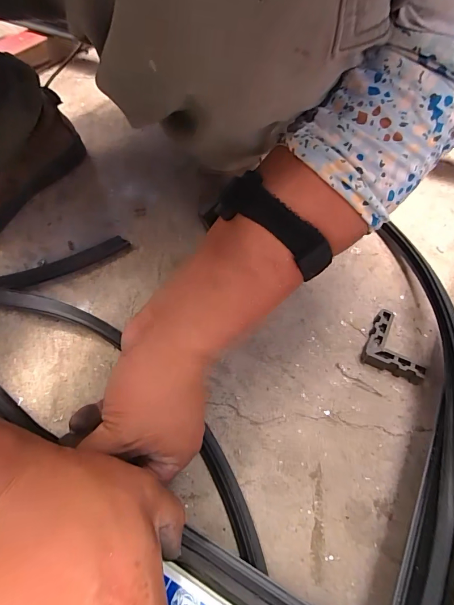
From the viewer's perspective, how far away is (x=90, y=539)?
164 mm

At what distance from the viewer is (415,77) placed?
186mm

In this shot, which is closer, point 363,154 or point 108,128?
point 363,154

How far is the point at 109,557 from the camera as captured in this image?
0.161 m

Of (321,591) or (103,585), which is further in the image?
(321,591)

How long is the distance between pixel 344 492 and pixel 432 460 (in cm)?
7.5

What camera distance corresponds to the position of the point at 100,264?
42.6cm

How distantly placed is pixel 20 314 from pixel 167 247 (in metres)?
0.178

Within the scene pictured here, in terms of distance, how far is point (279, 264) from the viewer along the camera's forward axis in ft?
0.686

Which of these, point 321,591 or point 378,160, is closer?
point 378,160

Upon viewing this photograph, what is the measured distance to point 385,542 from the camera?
27.7 centimetres

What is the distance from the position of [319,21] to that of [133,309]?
0.314m

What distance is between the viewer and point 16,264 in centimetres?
43.2

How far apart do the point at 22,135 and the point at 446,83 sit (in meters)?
0.398

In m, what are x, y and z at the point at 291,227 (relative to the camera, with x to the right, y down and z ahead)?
(0.037, -0.043, 0.208)

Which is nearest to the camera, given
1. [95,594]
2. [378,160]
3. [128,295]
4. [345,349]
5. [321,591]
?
[95,594]

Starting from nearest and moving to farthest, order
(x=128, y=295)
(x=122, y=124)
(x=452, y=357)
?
1. (x=452, y=357)
2. (x=128, y=295)
3. (x=122, y=124)

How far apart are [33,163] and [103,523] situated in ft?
1.446

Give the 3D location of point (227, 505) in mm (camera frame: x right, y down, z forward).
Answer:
(0, 163, 289)

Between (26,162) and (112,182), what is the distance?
0.348 feet

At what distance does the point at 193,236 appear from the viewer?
0.444 metres

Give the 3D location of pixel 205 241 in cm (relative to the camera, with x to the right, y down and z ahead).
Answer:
(-1.4, -4.0, 23.7)

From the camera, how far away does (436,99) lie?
186mm
